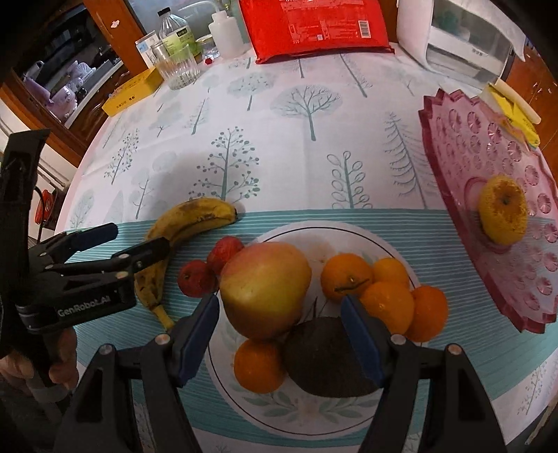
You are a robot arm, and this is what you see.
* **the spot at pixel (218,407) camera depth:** 14.9 centimeters
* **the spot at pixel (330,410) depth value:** 13.6 centimeters
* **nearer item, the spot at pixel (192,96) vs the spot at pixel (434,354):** the spot at pixel (434,354)
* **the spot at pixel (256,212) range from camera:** 20.3 centimeters
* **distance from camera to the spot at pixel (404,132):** 20.8 centimeters
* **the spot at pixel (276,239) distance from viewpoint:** 19.1 centimeters
